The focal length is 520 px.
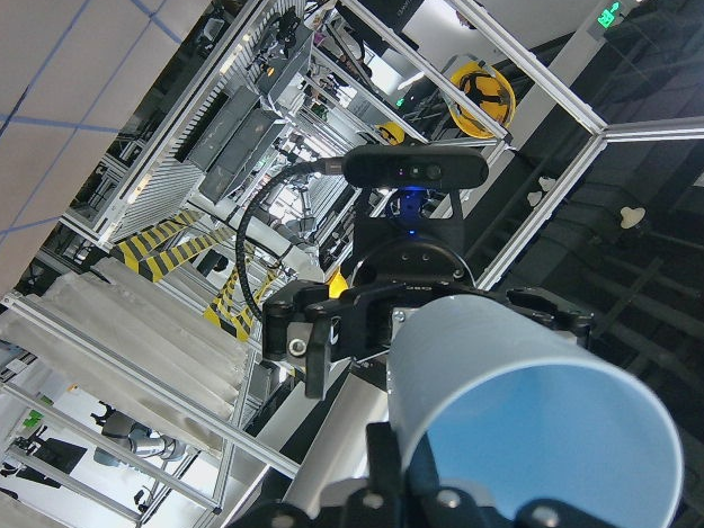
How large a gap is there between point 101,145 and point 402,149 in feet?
3.40

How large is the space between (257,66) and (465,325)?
211.4 centimetres

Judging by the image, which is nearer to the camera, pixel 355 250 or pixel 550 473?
pixel 550 473

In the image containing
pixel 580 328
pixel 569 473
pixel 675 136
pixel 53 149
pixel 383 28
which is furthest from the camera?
pixel 383 28

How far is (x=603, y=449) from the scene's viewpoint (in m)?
0.16

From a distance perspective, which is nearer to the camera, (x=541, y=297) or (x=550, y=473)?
(x=550, y=473)

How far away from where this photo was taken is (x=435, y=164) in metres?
0.30

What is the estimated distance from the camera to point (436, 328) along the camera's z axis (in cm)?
17.0

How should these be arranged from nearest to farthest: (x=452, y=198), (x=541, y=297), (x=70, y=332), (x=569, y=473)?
(x=569, y=473), (x=541, y=297), (x=452, y=198), (x=70, y=332)

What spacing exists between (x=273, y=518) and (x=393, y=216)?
0.755 ft

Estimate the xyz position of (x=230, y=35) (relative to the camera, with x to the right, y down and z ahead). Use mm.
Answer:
(-376, -707, 1619)

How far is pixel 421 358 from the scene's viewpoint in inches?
6.15

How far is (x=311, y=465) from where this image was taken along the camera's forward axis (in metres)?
0.55

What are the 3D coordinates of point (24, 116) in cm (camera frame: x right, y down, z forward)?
(-47.6, -21.4, 76.0)

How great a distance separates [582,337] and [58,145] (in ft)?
3.20

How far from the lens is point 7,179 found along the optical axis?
0.84 m

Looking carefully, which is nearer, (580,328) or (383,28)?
(580,328)

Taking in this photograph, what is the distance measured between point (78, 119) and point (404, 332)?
0.95 meters

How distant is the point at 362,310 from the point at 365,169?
9.7cm

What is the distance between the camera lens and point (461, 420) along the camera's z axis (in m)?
0.21

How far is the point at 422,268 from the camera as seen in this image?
0.938ft

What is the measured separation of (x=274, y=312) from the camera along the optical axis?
0.23m

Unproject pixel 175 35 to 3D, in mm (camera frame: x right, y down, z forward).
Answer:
(-367, -475, 1088)
